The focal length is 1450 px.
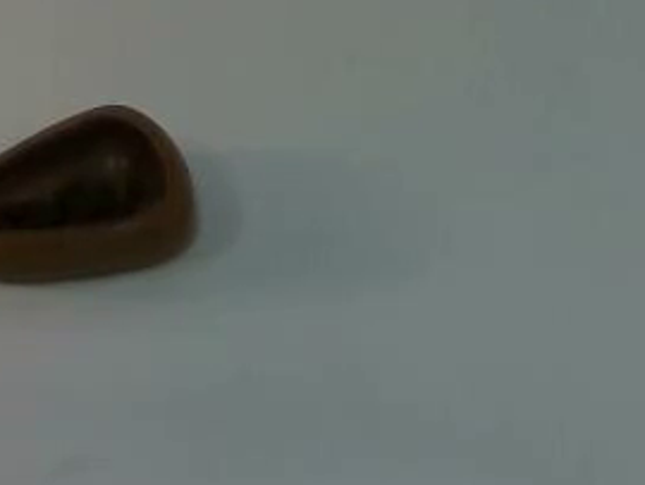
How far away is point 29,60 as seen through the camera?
2.154 feet

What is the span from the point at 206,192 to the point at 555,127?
0.14m

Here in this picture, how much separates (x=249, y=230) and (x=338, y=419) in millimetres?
103

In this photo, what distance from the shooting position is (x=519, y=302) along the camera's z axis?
0.52 meters

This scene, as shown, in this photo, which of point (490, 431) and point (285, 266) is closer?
point (490, 431)

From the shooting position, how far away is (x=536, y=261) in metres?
0.54

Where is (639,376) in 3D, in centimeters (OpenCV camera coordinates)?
(10.9, 4.6, 49.3)

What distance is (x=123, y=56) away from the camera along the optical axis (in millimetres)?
653

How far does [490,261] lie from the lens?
0.54 meters

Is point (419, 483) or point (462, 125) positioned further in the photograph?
point (462, 125)

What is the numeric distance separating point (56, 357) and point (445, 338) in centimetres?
13.9

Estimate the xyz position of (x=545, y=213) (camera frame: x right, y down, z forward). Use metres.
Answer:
(0.086, -0.011, 0.556)

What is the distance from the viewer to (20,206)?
0.54 m

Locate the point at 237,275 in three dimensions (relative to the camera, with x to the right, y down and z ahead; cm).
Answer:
(-3.2, 1.3, 54.8)

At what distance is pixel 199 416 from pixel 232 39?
214mm

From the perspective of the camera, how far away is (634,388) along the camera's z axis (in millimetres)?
489

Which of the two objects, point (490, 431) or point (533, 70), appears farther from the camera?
point (533, 70)

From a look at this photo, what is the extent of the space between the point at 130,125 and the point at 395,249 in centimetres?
10.7

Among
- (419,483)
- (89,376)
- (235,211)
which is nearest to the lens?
(419,483)

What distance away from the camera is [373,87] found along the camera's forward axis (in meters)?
0.62

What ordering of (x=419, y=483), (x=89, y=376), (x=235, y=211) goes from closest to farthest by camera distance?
(x=419, y=483)
(x=89, y=376)
(x=235, y=211)

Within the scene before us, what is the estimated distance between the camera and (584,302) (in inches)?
20.49

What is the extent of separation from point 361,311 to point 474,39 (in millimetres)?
166
